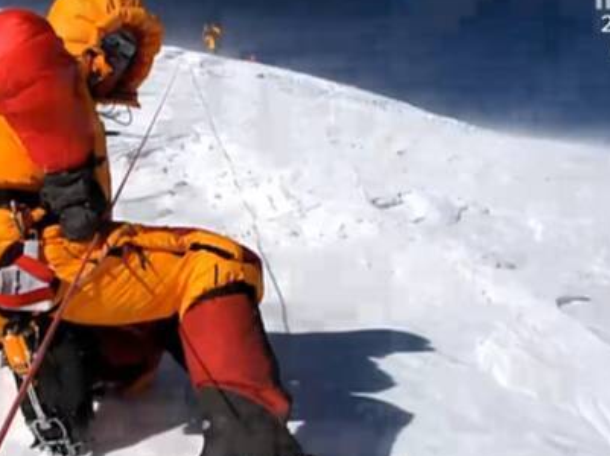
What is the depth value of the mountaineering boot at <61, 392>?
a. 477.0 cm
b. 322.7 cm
b.

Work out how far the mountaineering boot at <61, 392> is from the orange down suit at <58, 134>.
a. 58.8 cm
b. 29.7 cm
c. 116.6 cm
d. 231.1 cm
a.

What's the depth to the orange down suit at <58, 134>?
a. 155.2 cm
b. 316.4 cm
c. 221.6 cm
b.

